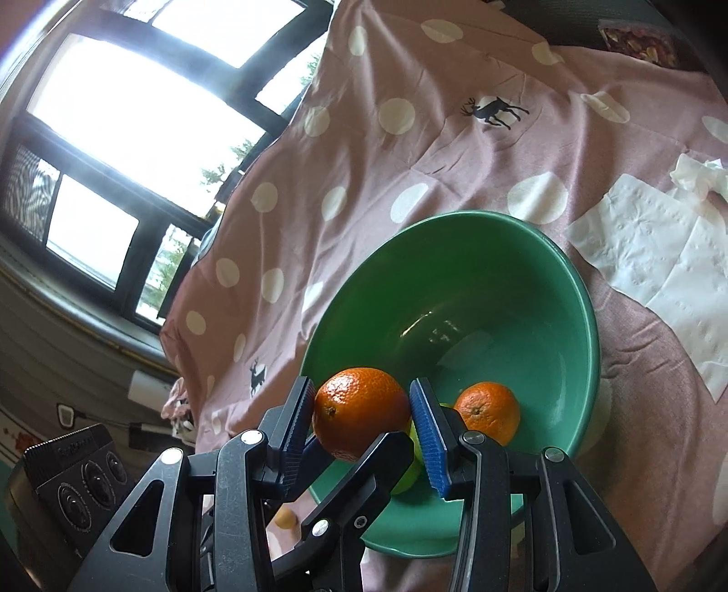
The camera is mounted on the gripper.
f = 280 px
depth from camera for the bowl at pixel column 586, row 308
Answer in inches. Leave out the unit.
3.2

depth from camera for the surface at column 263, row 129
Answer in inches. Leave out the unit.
37.4

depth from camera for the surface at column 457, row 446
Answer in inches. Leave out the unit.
2.9

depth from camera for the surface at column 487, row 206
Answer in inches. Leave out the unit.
9.8

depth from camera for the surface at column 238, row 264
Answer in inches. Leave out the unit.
23.3

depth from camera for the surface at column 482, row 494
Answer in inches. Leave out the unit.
2.1

